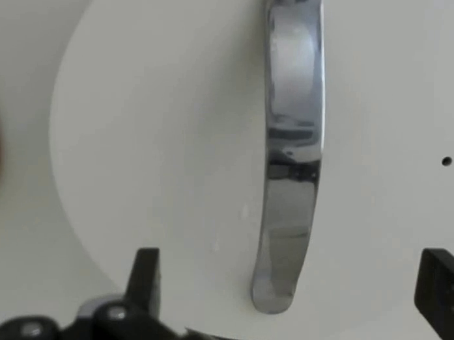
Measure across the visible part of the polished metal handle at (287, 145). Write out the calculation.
True size ≈ 2.0 cm
Endpoints: (266, 144), (322, 147)
Size in pixels = √((322 - 266)² + (147 - 144)²) = 56 px
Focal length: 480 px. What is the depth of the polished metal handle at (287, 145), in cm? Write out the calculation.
Depth = focal length · true size / size in pixels = 480 · 2.0 / 56 = 17.1 cm
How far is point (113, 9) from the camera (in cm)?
18.5
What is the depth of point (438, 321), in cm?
14.6
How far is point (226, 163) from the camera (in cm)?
21.1
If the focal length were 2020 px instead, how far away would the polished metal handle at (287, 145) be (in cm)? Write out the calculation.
Depth = focal length · true size / size in pixels = 2020 · 2.0 / 56 = 72.1 cm
